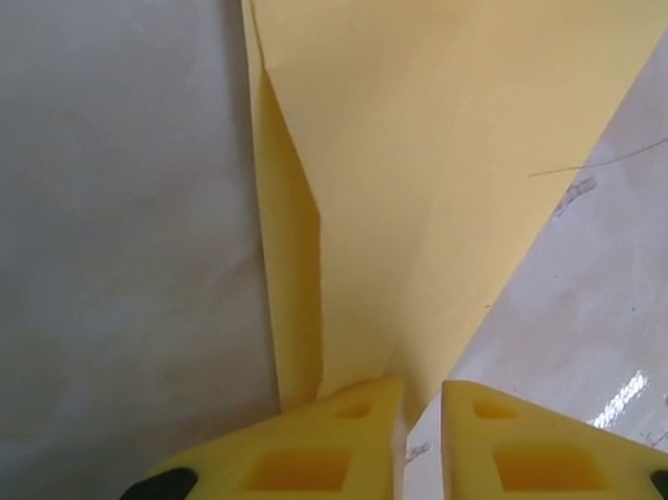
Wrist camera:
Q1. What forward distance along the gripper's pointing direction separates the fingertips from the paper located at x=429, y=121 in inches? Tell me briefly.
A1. 0.5 inches or so.

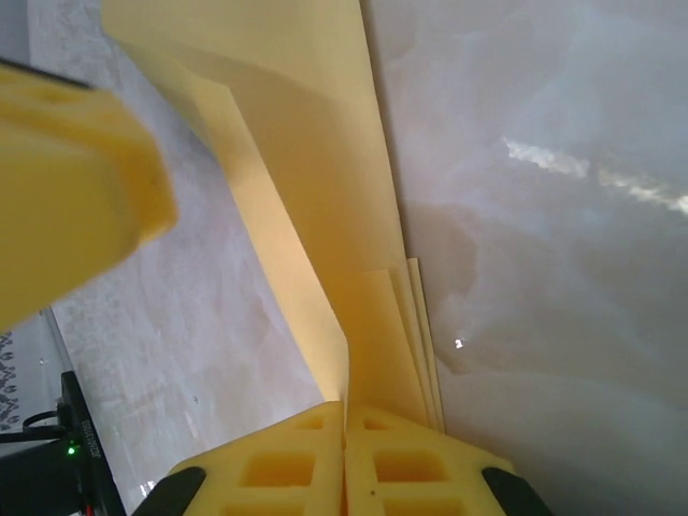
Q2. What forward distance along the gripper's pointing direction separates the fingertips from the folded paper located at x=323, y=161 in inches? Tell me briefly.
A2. 0.8 inches or so.

